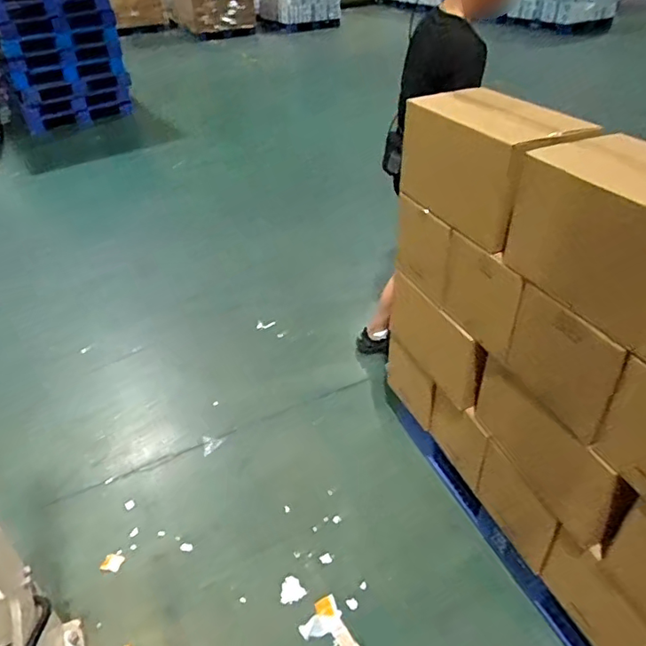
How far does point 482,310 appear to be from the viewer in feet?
4.502

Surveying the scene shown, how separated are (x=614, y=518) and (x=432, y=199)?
85.0cm

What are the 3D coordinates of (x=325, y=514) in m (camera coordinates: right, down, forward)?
(0.003, 0.628, 1.818)

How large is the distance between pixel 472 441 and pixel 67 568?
4.248 feet

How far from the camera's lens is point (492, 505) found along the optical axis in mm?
1598

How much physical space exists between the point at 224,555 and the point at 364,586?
43.8 cm

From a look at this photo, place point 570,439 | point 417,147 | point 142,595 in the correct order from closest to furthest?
point 570,439
point 417,147
point 142,595

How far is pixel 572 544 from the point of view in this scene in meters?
1.338

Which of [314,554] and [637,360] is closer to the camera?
[637,360]

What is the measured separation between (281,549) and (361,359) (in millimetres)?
925

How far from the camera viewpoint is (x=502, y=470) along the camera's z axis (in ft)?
4.903

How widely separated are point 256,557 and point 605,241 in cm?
132.2

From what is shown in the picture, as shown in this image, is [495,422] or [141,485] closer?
[495,422]

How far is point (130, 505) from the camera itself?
5.928ft

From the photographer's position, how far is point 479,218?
128.4cm

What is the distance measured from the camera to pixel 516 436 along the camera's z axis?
140.7cm

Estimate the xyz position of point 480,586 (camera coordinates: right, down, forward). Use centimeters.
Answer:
(46.2, 77.0, 165.5)

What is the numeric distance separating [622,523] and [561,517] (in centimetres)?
18.1

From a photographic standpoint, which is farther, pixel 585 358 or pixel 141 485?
pixel 141 485

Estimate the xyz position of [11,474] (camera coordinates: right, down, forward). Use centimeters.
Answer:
(-129.5, 61.9, 218.8)

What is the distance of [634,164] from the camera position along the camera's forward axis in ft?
3.507

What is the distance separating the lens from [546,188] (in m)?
1.109

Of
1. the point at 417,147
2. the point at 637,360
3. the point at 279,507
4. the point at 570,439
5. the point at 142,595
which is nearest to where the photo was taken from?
the point at 637,360
